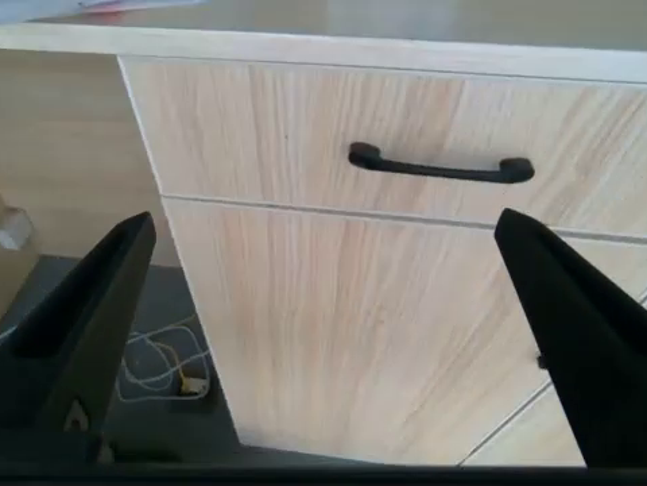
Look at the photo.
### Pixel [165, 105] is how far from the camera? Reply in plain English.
That's 30.5 cm.

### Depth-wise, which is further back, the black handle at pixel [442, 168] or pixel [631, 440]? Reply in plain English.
The black handle at pixel [442, 168], I'd say.

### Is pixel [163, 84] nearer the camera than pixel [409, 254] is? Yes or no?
Yes

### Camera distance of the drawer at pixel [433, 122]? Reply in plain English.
It's roughly 30.3 cm from the lens.

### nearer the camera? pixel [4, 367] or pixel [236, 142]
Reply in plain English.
Pixel [4, 367], I think.

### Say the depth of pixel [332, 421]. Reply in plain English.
About 78.8 cm from the camera.

